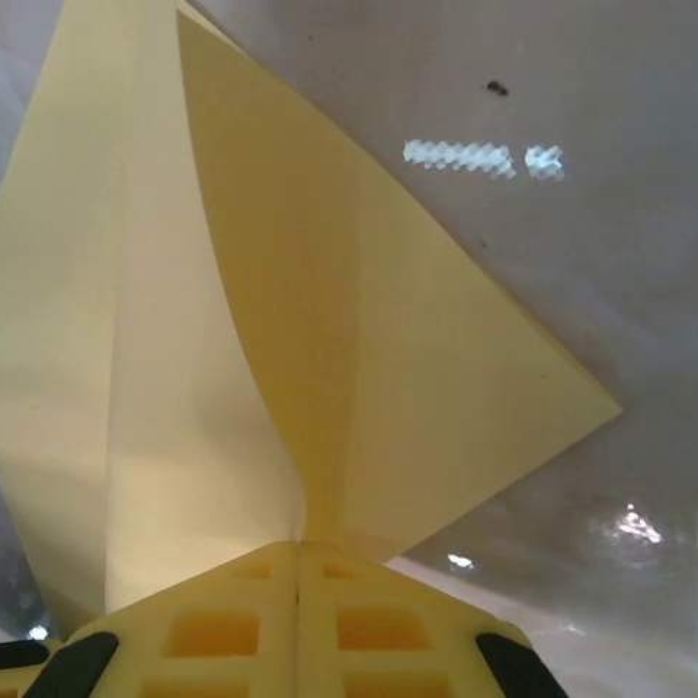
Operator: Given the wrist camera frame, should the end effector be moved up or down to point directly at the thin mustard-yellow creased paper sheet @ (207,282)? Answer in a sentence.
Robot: In the camera picture, the jaws need to travel toward the thin mustard-yellow creased paper sheet @ (207,282) by going up.
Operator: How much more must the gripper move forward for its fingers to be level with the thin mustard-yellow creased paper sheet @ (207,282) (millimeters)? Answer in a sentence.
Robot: Along the gripper's pointing direction, the thin mustard-yellow creased paper sheet @ (207,282) lies ahead of the fingertips by 19 millimeters.
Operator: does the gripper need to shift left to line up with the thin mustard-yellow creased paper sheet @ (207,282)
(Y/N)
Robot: Y
